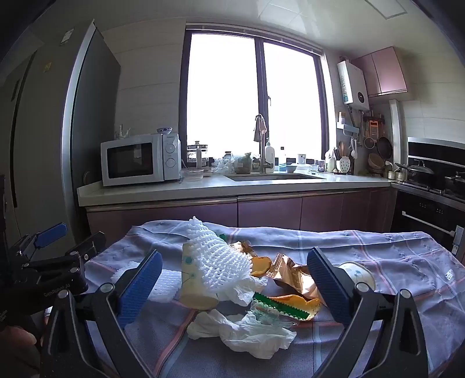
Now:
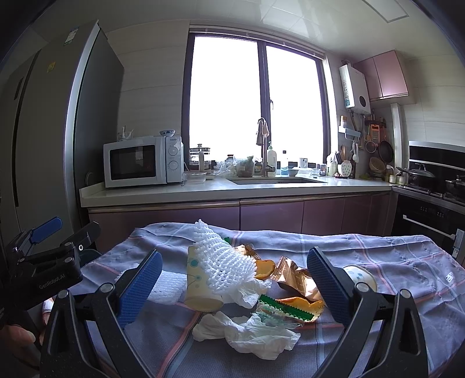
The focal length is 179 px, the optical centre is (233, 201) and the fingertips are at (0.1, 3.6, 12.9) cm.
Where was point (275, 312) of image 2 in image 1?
[270, 310]
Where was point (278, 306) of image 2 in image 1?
[272, 304]
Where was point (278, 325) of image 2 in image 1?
[273, 323]
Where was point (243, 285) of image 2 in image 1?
[238, 283]
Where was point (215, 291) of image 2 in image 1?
[209, 289]
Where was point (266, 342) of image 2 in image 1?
[260, 341]
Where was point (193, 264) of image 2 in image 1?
[188, 261]
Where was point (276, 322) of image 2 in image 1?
[271, 320]
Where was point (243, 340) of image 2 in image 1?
[237, 338]
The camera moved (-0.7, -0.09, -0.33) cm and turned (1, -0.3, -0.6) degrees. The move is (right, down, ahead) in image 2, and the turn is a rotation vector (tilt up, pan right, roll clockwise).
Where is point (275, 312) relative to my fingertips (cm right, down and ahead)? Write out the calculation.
Same point in image 1: (270, 310)
Lens distortion: too large to triangulate
Depth ≈ 16.4 cm
Right of the camera ≈ 4.6 cm
Down from the camera ≈ 12.1 cm
From the fingertips = (right, down, depth) - fingertips = (4.6, 12.1, 16.4) - (0.1, 3.6, 12.9) = (4.5, 8.5, 3.5) cm
Would closing now pinch that exact spot? no
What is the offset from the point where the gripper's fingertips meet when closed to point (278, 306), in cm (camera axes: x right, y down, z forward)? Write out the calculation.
Same point in image 1: (272, 304)
Lens distortion: too large to triangulate
Depth ≈ 15.6 cm
Right of the camera ≈ 4.6 cm
Down from the camera ≈ 10.8 cm
From the fingertips = (right, down, depth) - fingertips = (4.6, 10.8, 15.6) - (0.1, 3.6, 12.9) = (4.5, 7.2, 2.7) cm
Would closing now pinch that exact spot? no
